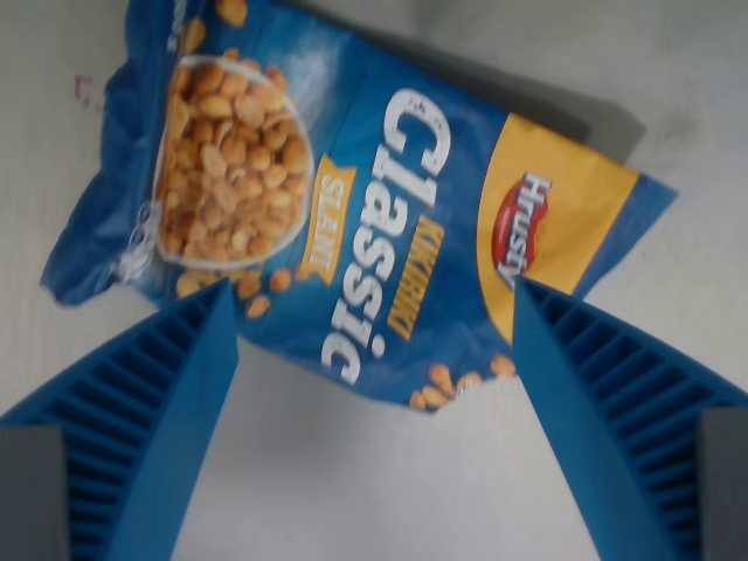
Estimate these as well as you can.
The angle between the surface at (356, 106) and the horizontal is 11°.
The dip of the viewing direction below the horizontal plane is 68°.
